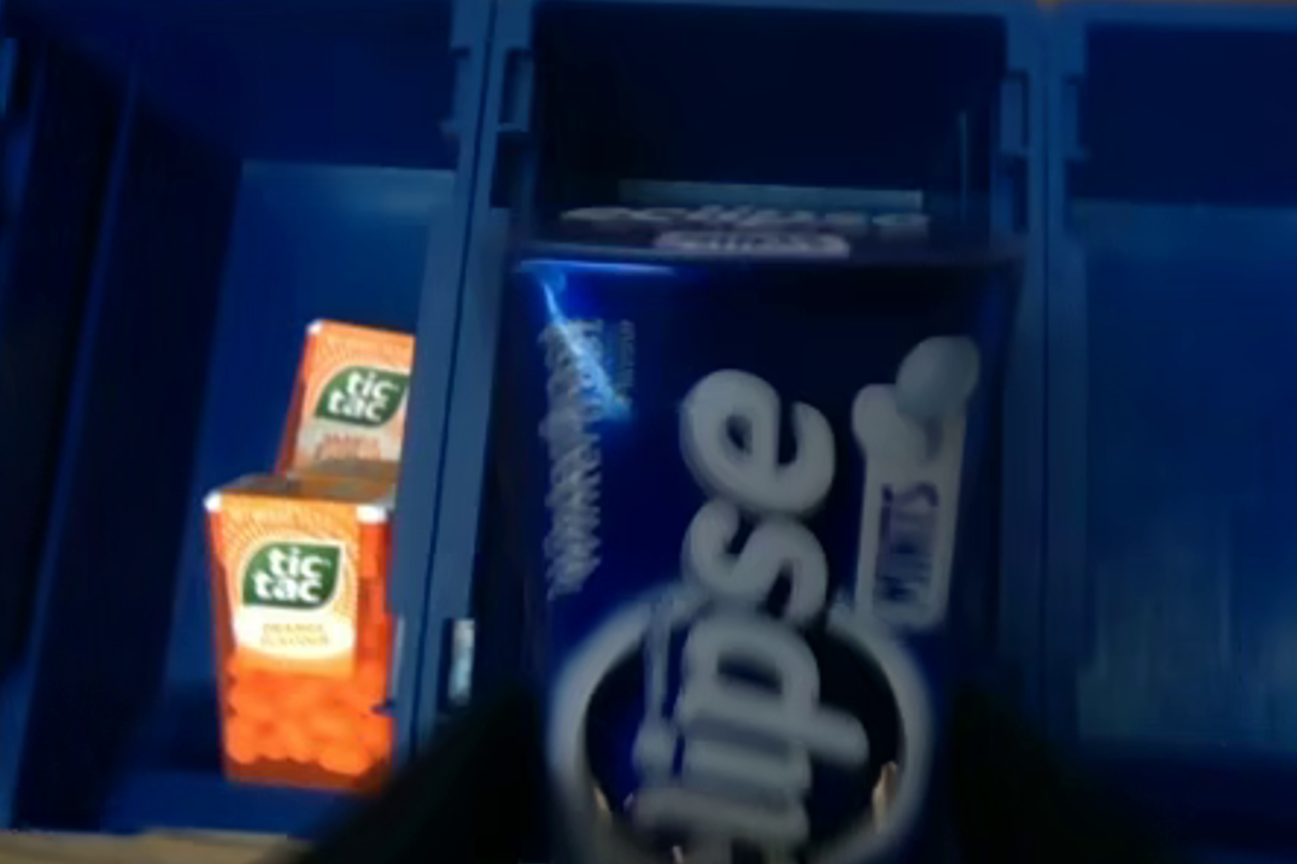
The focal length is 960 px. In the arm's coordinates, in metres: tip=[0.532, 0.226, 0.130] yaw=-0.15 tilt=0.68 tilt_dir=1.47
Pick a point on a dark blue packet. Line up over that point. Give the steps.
Dark blue packet: at (756, 496)
Spot straight below the gripper: (753, 681)
Gap right in the image ≈ 0.002 m
Gap up in the image ≈ 0.016 m
Image right, in the arm's axes = (cos(yaw), sin(yaw)) = (cos(-0.15), sin(-0.15)) = (0.989, -0.149)
Image up, in the arm's axes = (-sin(yaw), cos(yaw)) = (0.149, 0.989)
Move = gap right · image right + gap up · image up = 0.002 · (0.989, -0.149) + 0.016 · (0.149, 0.989) = (0.004, 0.016) m
Target = tip + move = (0.532, 0.226) + (0.004, 0.016) = (0.536, 0.242) m
Length of the move = √(0.004² + 0.016²) = 0.016 m
Lined up already (within 0.02 m)? 0.016 < 0.02, so yes
